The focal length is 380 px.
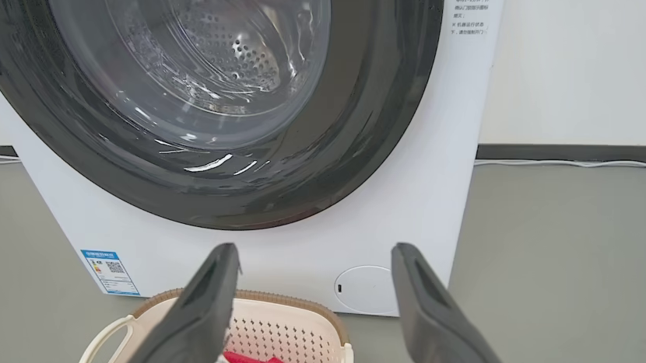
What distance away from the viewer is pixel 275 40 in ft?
1.324

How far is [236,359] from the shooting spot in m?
0.530

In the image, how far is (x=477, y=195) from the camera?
2.718 ft

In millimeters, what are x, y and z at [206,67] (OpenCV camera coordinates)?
(-135, -133, 446)

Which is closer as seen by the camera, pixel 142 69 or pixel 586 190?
pixel 142 69

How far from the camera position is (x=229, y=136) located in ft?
1.520

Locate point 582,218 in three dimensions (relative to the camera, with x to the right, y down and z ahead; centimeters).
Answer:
(49.9, 7.2, 75.5)

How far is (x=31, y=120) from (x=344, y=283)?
0.468 m

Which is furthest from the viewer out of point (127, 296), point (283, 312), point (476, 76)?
point (127, 296)

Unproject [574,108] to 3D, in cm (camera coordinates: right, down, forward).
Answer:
(53.7, -15.6, 84.0)

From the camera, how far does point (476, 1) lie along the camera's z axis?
1.068 ft

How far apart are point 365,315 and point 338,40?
1.460ft

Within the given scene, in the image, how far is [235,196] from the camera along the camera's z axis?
0.470 metres

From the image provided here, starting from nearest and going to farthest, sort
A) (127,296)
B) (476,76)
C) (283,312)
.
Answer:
1. (476,76)
2. (283,312)
3. (127,296)

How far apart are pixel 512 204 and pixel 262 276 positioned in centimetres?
52.9

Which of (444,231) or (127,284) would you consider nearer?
(444,231)

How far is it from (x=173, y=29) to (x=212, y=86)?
0.242ft

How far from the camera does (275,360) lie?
53.3 centimetres

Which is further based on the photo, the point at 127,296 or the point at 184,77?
the point at 127,296

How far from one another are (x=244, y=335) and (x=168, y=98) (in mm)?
336

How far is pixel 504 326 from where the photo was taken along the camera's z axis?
59.4 centimetres

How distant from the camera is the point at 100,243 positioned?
0.624m

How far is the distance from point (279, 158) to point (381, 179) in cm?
12.0
